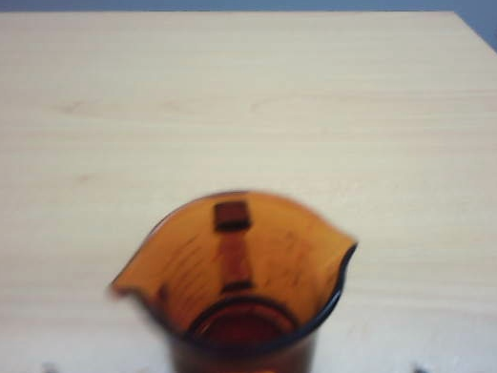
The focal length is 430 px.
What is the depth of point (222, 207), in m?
0.147
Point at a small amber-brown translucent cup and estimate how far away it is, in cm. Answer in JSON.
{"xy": [238, 273], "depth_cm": 16.3}
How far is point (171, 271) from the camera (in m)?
0.134
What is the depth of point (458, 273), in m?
0.200
